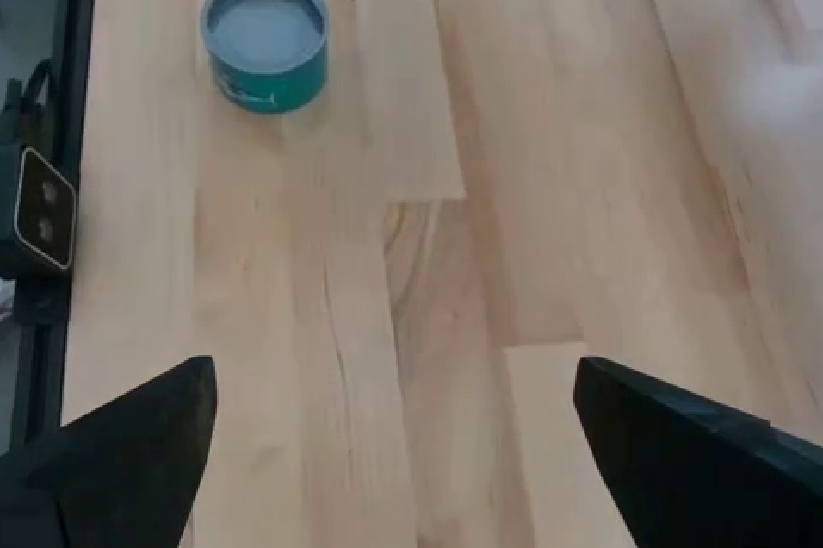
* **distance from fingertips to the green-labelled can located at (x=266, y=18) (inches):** 9.3
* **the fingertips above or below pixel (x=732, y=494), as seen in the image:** above
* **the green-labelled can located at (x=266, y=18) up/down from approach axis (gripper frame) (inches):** up 3.2
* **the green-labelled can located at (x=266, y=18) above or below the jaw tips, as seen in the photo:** above
